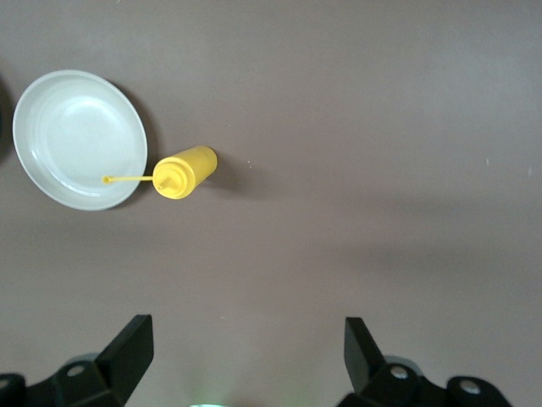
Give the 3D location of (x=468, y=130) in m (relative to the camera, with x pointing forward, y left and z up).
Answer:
(0.467, -0.281, 0.107)

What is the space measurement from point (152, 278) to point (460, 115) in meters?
0.54

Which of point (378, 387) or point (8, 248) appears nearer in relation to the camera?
point (378, 387)

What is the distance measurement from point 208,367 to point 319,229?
0.33 m

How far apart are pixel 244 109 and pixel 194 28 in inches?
5.02

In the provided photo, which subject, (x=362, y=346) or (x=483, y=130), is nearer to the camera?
(x=362, y=346)

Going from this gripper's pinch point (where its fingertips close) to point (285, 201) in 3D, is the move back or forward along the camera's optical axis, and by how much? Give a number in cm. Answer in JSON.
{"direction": "forward", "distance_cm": 34.2}

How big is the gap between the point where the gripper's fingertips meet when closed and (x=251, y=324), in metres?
0.43

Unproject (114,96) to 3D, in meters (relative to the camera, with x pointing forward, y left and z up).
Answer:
(0.461, 0.225, 0.154)

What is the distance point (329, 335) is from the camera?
0.57 m

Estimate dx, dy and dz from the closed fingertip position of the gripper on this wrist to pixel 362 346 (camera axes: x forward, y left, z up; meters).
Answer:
(-0.044, -0.044, 0.008)

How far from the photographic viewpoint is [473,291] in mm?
533

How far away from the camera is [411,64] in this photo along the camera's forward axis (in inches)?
17.61

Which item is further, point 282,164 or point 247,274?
point 247,274

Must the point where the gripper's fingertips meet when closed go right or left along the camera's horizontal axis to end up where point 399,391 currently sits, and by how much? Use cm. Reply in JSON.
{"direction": "right", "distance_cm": 4.8}

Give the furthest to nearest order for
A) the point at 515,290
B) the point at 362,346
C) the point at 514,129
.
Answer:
the point at 515,290
the point at 514,129
the point at 362,346

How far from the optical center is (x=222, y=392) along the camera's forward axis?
61.1 cm

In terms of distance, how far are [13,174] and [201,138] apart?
31.1 cm

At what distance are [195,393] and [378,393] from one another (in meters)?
0.63

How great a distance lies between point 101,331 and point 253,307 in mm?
285

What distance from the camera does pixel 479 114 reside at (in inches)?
18.12

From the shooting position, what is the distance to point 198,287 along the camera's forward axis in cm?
55.4

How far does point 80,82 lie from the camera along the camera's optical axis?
0.46m

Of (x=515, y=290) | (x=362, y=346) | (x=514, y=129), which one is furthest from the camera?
(x=515, y=290)

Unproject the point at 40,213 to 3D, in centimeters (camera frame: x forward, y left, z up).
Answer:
(53.2, 38.2, -1.3)

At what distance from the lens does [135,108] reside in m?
0.48

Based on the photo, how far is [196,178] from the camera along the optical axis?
0.38 meters
